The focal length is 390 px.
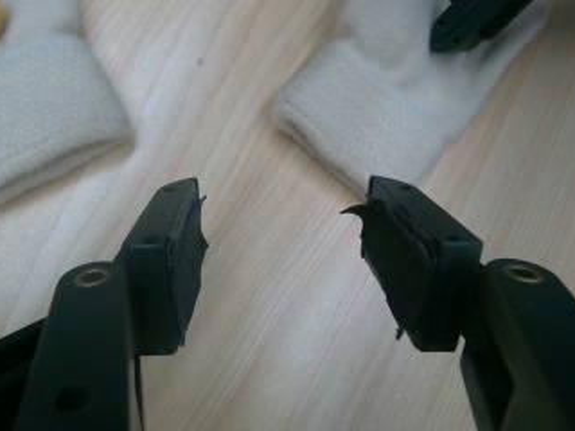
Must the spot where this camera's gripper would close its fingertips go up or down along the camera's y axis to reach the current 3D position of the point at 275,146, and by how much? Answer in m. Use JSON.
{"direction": "up", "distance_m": 0.029}

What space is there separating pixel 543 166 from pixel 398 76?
0.10 m

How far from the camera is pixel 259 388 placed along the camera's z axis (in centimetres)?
16.5

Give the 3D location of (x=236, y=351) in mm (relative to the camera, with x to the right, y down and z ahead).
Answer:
(-22, 58, 166)

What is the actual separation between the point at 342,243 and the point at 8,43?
17.2cm

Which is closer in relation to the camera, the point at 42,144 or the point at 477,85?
the point at 42,144

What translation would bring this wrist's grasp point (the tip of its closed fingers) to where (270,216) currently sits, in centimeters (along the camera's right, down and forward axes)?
(-0.4, 0.5, 7.4)

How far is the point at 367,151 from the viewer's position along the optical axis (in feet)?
0.62

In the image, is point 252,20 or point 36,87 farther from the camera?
point 252,20

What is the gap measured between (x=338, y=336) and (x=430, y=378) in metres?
0.05

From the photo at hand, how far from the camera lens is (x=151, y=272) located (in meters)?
0.08

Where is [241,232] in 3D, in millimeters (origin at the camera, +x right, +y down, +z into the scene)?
(-21, 8, 177)

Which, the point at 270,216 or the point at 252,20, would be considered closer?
the point at 270,216

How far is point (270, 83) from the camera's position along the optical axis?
0.20 metres

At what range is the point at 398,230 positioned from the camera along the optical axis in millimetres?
94

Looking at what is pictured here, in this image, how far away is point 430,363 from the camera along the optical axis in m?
0.18

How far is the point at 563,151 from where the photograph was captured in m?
0.23

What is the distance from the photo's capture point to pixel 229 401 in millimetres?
161

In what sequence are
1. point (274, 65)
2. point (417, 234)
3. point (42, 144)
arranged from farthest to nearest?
point (274, 65) → point (42, 144) → point (417, 234)

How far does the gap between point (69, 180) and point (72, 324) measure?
0.414 ft

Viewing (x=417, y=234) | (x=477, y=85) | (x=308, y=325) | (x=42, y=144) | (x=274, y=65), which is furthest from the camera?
(x=477, y=85)

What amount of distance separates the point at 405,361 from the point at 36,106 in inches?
7.64

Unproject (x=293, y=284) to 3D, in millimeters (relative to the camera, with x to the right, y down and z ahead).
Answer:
(2, 31, 178)

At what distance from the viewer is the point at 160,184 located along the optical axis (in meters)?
0.17

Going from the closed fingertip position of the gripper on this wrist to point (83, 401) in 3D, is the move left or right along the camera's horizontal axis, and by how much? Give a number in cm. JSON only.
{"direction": "left", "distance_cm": 2.3}

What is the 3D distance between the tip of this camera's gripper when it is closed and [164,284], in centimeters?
4.2

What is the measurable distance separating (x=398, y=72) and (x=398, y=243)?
130 mm
